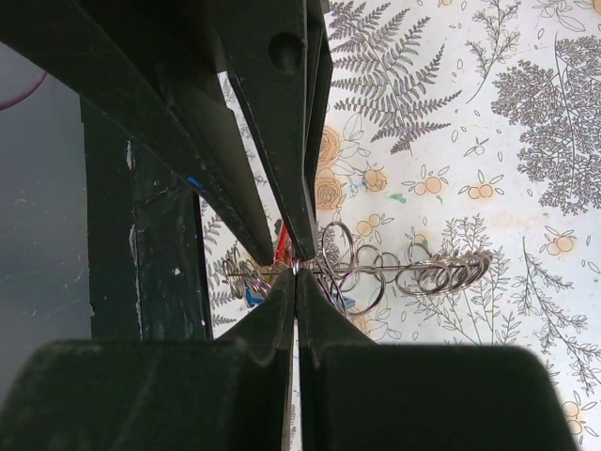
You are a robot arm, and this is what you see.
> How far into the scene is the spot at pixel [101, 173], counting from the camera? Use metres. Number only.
0.371
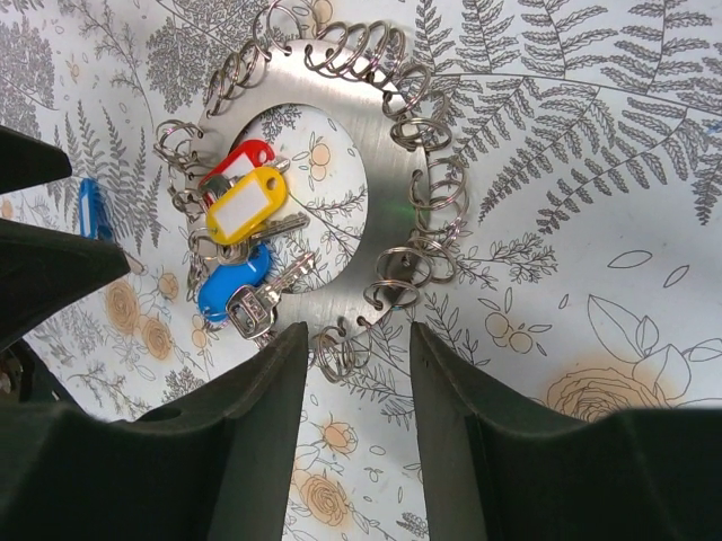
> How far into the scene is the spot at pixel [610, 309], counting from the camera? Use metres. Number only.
0.146
